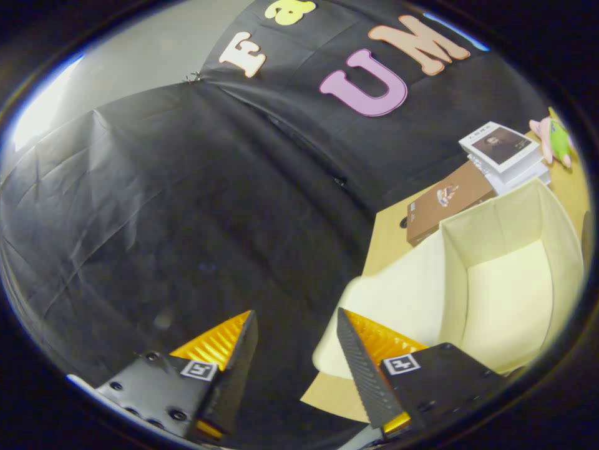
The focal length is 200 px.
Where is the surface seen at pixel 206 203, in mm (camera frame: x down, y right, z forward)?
(-76, -277, 568)

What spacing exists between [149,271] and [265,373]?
449mm

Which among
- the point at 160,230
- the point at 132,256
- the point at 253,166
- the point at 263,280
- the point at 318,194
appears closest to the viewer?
the point at 132,256

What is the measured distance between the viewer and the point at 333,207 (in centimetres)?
83.5

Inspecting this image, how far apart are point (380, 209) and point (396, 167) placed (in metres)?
0.268

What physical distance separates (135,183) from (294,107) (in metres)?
0.740

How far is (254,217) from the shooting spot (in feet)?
2.082

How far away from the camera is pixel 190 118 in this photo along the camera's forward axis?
65.3cm

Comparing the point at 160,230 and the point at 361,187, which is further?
the point at 361,187

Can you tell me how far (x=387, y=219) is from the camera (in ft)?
2.448

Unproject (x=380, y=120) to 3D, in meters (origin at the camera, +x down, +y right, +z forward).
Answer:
(-0.480, 0.323, 0.668)

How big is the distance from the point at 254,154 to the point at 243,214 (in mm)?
295

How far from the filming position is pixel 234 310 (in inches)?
18.76

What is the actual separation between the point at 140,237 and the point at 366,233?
830mm

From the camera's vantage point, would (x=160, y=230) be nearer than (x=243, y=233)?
Yes

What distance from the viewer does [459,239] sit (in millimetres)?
261

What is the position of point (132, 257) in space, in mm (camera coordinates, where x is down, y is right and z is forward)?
(92, -434, 394)

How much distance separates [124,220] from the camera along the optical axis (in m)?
0.414

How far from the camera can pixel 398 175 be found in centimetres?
80.1

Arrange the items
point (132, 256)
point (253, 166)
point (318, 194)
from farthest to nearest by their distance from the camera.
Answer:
point (318, 194) → point (253, 166) → point (132, 256)

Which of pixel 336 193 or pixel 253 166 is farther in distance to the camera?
pixel 336 193

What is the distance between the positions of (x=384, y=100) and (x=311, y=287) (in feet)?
2.732

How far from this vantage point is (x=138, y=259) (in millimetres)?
402
